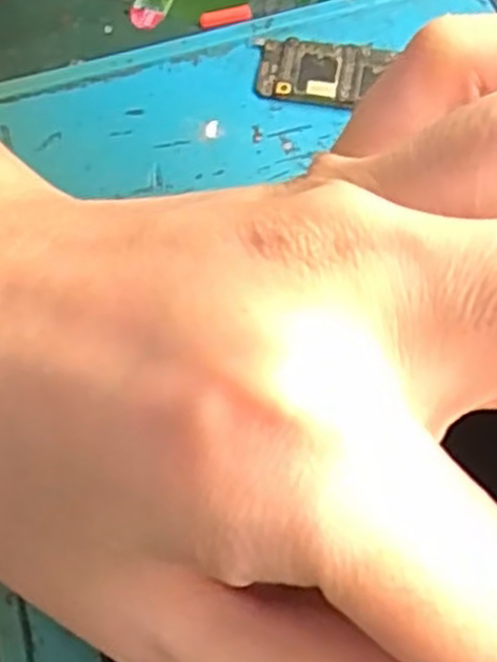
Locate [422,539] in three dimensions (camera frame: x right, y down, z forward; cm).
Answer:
(2.0, 2.4, 9.7)

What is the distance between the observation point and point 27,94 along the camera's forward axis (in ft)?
0.730

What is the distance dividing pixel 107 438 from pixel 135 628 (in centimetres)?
3.5

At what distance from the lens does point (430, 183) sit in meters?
0.109

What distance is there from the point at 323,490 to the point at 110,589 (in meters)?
0.041

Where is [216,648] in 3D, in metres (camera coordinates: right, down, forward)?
(-0.004, 0.045, 0.121)

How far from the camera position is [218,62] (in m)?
0.223

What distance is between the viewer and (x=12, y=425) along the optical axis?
11.4 cm

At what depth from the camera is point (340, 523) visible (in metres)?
0.094

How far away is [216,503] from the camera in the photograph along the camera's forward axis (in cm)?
9.5

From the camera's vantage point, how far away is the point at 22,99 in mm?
222

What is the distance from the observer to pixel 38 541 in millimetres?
119

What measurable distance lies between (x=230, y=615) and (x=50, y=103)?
15.3 cm

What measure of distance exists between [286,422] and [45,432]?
0.035 m

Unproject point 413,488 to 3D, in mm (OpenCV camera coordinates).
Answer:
(20, 19, 99)

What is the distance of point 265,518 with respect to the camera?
9.5cm
